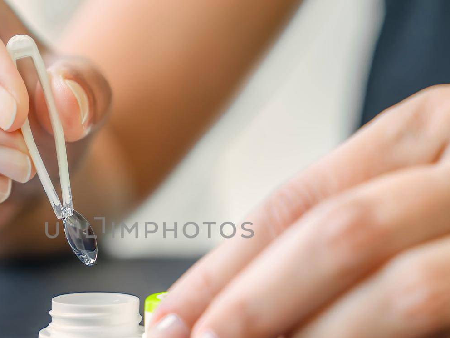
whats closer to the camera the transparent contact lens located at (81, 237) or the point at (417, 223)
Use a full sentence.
Of the transparent contact lens located at (81, 237) and the point at (417, 223), nearest the camera position is the point at (417, 223).
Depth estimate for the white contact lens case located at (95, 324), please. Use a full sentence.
The depth of the white contact lens case located at (95, 324) is 24 cm.
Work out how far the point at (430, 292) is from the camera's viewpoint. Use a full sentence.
Seen from the camera, the point at (430, 292) lies at a depth of 20 cm.
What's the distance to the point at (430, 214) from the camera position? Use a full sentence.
The distance between the lens and the point at (430, 214) is 21 cm.
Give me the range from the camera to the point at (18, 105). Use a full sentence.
The camera sees the point at (18, 105) at a depth of 25 cm.
